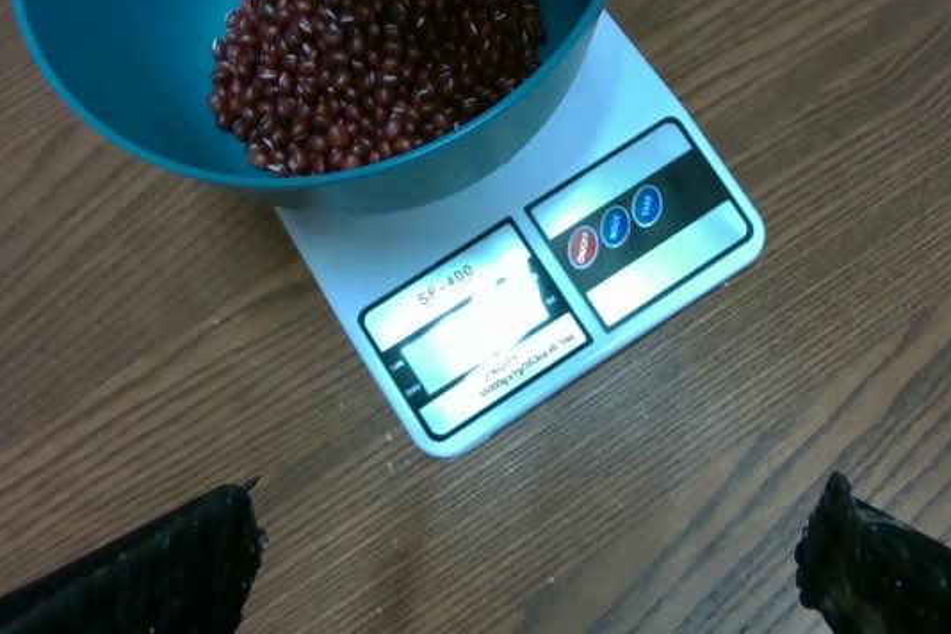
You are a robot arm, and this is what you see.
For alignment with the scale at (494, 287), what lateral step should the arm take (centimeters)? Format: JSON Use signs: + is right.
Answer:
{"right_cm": -1.7}
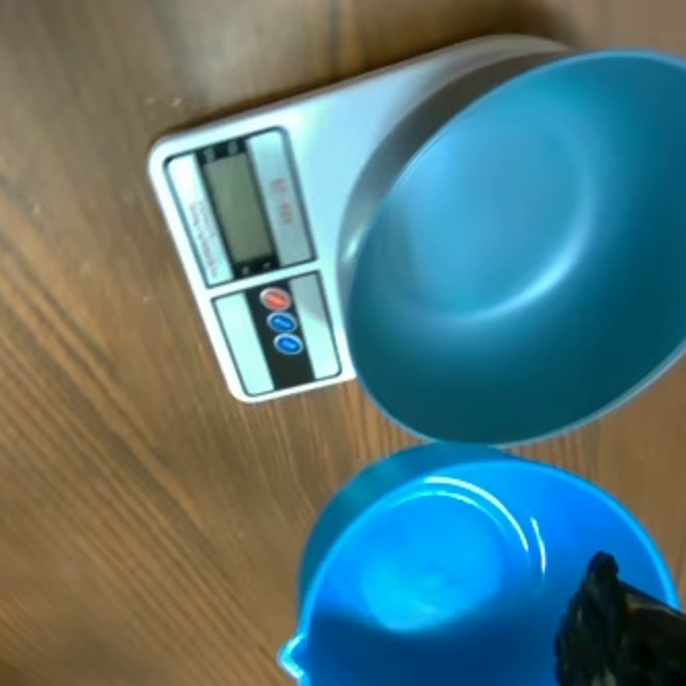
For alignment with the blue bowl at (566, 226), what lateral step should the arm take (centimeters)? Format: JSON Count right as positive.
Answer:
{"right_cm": 14.6}
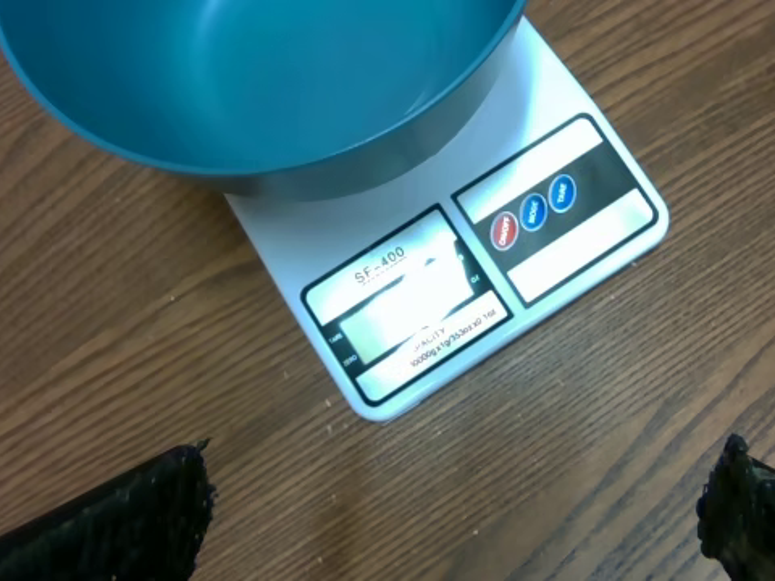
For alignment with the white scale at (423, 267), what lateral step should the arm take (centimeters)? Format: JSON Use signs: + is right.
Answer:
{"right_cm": -1.7}
